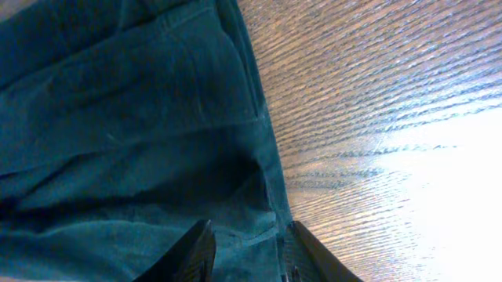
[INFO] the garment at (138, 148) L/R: left
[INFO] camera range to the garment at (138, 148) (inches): 5.7
